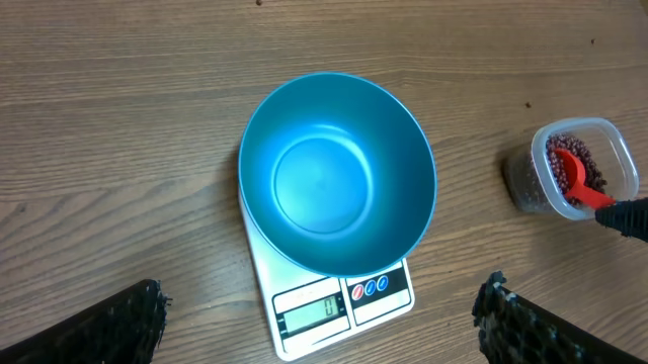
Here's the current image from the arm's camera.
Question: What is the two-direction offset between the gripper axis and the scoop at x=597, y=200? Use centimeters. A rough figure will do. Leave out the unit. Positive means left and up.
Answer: (-32, -11)

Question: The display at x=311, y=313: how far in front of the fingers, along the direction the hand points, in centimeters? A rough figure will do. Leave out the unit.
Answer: 15

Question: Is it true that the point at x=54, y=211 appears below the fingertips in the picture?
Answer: no

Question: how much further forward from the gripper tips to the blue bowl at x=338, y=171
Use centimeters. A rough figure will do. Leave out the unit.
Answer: 23

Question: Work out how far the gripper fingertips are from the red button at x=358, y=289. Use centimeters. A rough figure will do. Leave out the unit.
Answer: 24

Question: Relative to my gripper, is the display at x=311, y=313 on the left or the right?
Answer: left

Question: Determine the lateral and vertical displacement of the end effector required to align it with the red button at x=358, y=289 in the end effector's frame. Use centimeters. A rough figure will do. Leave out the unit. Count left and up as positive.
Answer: (-3, -17)

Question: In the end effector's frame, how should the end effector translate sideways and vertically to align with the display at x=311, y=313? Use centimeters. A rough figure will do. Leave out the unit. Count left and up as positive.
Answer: (1, -17)

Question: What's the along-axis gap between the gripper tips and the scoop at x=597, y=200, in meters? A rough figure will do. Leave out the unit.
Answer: 0.26

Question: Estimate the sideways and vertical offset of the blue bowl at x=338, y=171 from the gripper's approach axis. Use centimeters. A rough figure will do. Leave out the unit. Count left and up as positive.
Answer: (-1, -6)

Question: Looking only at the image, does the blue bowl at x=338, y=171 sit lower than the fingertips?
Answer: no

